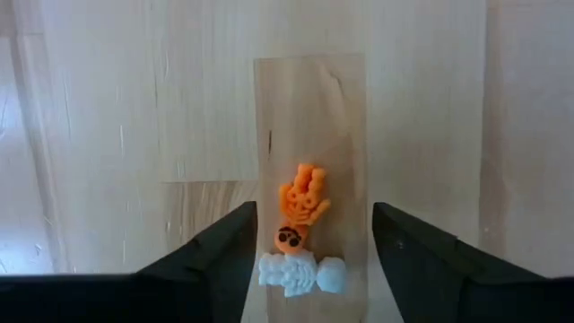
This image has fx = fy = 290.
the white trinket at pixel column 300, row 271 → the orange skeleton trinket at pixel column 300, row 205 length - 0.027 meters
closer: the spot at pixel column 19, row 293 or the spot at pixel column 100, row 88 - The spot at pixel column 19, row 293
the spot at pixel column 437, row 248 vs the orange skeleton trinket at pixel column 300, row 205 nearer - The spot at pixel column 437, row 248
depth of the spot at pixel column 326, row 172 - 0.118 meters
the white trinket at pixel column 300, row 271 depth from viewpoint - 0.113 meters
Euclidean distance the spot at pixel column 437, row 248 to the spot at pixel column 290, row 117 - 0.070 meters
